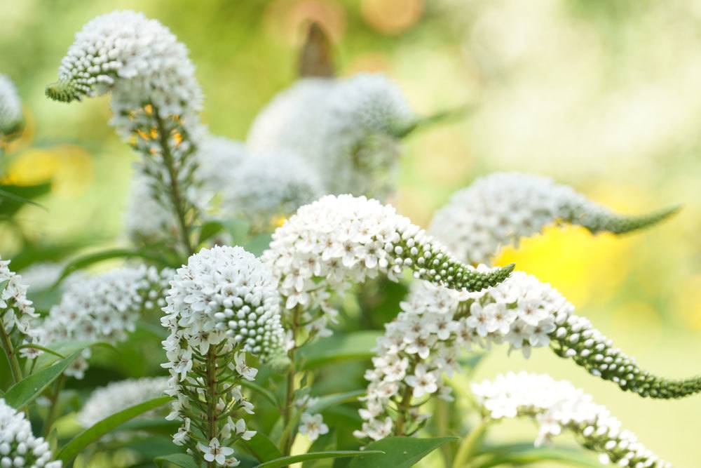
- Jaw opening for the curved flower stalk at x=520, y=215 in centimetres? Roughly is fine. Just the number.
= 3
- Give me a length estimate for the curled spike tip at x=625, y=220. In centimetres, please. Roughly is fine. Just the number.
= 5
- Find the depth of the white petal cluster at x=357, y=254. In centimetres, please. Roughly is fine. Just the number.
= 49
